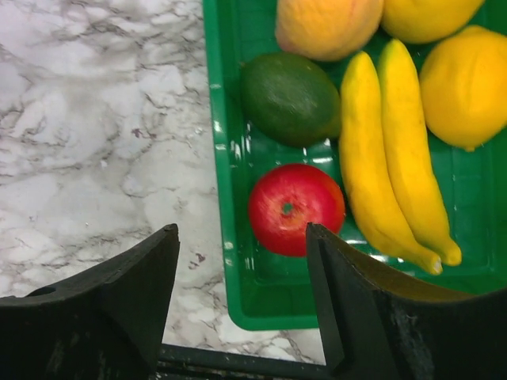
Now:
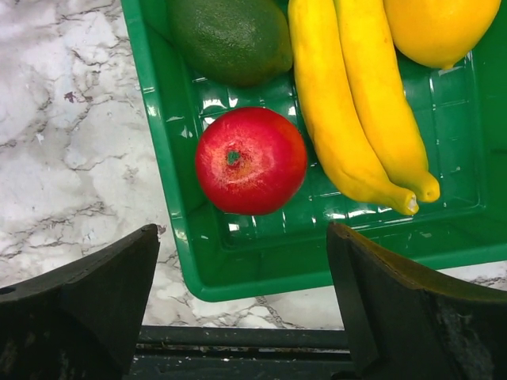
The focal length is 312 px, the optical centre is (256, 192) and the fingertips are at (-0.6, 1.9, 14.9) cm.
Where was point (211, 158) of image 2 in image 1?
[267, 206]
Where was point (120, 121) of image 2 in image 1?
[178, 158]
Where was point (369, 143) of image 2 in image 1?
[399, 206]
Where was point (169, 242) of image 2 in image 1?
[207, 270]
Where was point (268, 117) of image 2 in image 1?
[319, 177]
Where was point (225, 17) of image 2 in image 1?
[293, 93]
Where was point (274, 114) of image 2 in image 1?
[322, 174]
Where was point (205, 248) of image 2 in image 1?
[246, 280]
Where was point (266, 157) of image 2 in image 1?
[315, 212]
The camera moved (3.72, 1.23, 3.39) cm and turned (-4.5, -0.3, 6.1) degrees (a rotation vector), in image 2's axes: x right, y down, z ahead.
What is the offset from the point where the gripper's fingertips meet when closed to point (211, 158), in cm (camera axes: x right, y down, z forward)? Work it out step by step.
Same point in image 1: (267, 206)
Lens distortion: small
Corrected for the turn = (267, 206) rotated by (4.5, 0.3, -6.1) degrees = (269, 180)
Parallax in x = 269 - 211 = 58 px
Pixels from centre = 269 - 256 = 13 px
Depth = (focal length * move right - pixels from centre * move ahead) / parallax = (312 * 3.72 - 13 * 3.39) / 58 = (1160.64 - 44.07) / 58 = 1116.57 / 58 = 19.3 cm
Right of the camera = (x - centre x) * depth / focal length = (211 - 256) * 19.3 / 312 = -2.8 cm
Down from the camera = (y - centre y) * depth / focal length = (158 - 192) * 19.3 / 312 = -2.1 cm
Offset = (right, down, depth) - fingertips = (-2.8, -2.1, 19.3) - (-0.6, 1.9, 14.9) = (-2.2, -4.0, 4.4) cm
Would the fingertips close on that exact spot? no
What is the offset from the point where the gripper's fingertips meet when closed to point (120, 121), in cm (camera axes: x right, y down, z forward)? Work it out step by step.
Same point in image 1: (178, 158)
Lens distortion: small
Corrected for the turn = (178, 158) rotated by (4.5, 0.3, -6.1) degrees = (174, 142)
Parallax in x = 174 - 120 = 54 px
Pixels from centre = 174 - 256 = -82 px
Depth = (focal length * move right - pixels from centre * move ahead) / parallax = (312 * 3.72 - (-82) * 3.39) / 54 = (1160.64 - (-277.98)) / 54 = 1438.62 / 54 = 26.6 cm
Right of the camera = (x - centre x) * depth / focal length = (120 - 256) * 26.6 / 312 = -11.6 cm
Down from the camera = (y - centre y) * depth / focal length = (121 - 192) * 26.6 / 312 = -6.1 cm
Offset = (right, down, depth) - fingertips = (-11.6, -6.1, 26.6) - (-0.6, 1.9, 14.9) = (-11.0, -8.0, 11.7) cm
Would the fingertips close on that exact spot? no
